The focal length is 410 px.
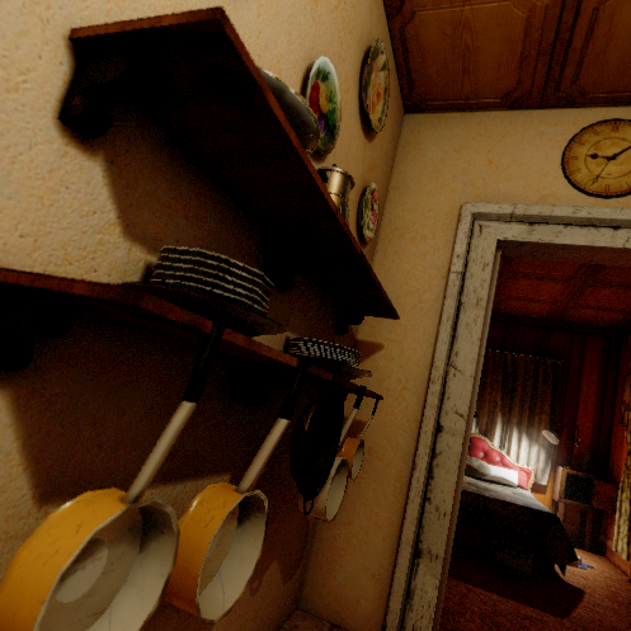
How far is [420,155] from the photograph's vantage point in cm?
250

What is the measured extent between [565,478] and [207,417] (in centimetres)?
544

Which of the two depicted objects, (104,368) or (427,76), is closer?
(104,368)

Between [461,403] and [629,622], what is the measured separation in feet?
8.05

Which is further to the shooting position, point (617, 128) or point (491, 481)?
point (491, 481)

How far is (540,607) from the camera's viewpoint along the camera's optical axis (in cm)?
269

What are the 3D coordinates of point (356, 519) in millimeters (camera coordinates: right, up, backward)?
(216, -1071, -2057)

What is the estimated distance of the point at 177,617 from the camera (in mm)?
1108

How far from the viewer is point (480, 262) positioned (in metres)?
2.19

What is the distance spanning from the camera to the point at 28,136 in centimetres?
63

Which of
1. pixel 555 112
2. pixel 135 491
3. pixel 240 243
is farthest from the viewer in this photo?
pixel 555 112

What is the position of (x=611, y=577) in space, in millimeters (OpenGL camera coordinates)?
(2952, -2610, -3800)

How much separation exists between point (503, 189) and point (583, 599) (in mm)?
3220

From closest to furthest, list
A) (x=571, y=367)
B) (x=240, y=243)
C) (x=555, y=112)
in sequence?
1. (x=240, y=243)
2. (x=555, y=112)
3. (x=571, y=367)

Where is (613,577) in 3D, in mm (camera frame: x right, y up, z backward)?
(2994, -2626, -3821)

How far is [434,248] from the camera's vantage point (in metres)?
2.31

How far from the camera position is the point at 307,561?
208 centimetres

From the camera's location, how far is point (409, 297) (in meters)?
2.28

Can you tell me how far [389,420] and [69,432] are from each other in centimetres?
166

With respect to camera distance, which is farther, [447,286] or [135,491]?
[447,286]

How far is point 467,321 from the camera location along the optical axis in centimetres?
213

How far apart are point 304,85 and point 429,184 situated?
1.27 m

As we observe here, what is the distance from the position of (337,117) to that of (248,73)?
1028mm
